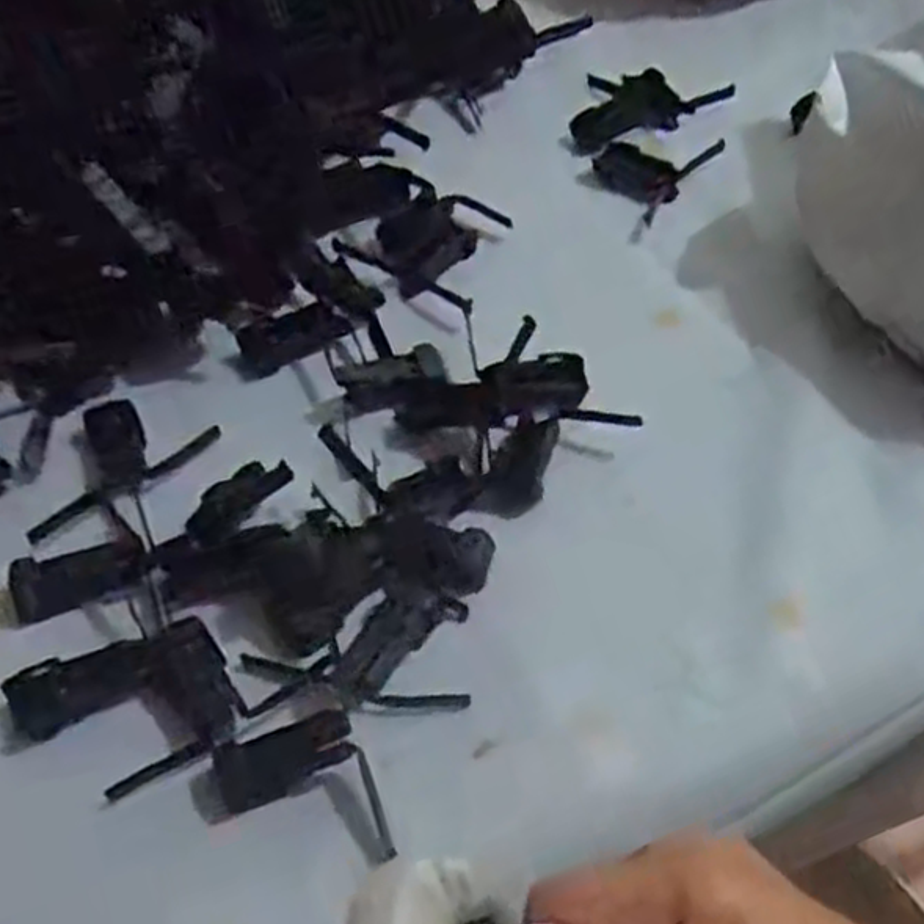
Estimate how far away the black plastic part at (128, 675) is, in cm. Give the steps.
Edges: (13, 728), (226, 662)
Physical size: about 7.6 cm
Size in the image = sqrt((226 - 13)^2 + (728 - 662)^2) = 223 px
Focal length: about 1030 px
Distance from the camera = focal length * physical size / size in the image = 1030 * 7.6 / 223 = 35.1 cm
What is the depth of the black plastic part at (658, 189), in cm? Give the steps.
Edges: (724, 140), (631, 236)
Physical size: about 7.1 cm
Size in the image = sqrt((724 - 631)^2 + (236 - 140)^2) = 134 px
Distance from the camera = focal length * physical size / size in the image = 1030 * 7.1 / 134 = 54.6 cm
